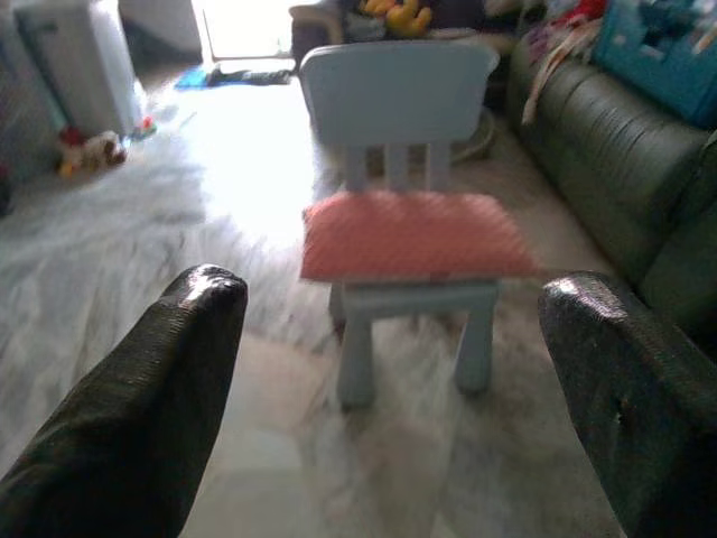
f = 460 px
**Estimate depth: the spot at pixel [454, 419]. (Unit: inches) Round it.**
Approximately 36 in.

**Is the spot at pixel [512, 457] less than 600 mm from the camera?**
No.

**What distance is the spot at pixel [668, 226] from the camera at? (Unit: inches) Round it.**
Approximately 40 in.

